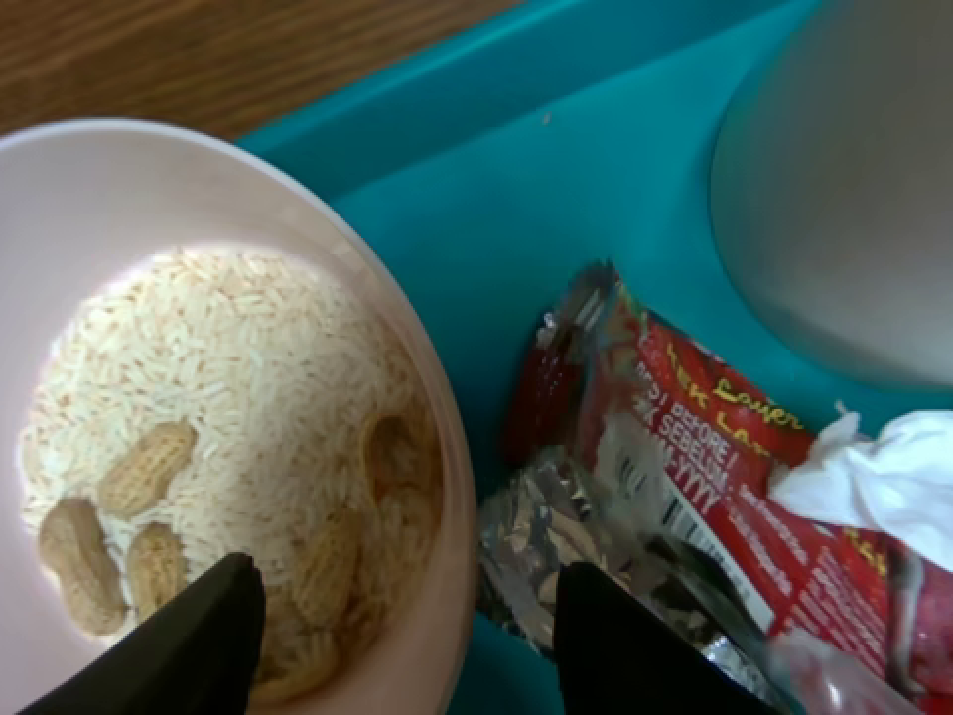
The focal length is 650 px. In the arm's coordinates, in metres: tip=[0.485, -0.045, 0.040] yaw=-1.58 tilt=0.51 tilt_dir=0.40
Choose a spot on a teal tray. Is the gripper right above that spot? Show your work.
Teal tray: at (509, 159)
Spot straight below the gripper: (434, 542)
Error right in the picture ≈ 0.011 m
Error up in the picture ≈ 0.074 m
Picture right, in the arm's axes = (cos(yaw), sin(yaw)) = (cos(-1.58), sin(-1.58)) = (-0.009, -1.000)
Picture up, in the arm's axes = (-sin(yaw), cos(yaw)) = (1.000, -0.009)
Move = error right · picture right + error up · picture up = 0.011 · (-0.009, -1.000) + 0.074 · (1.000, -0.009) = (0.074, -0.012) m
Goal = tip + move = (0.485, -0.045) + (0.074, -0.012) = (0.559, -0.057) m
Distance to move = √(0.074² + (-0.012)²) = 0.075 m
Lined up (within 0.02 m)? 0.075 ≥ 0.02, so no
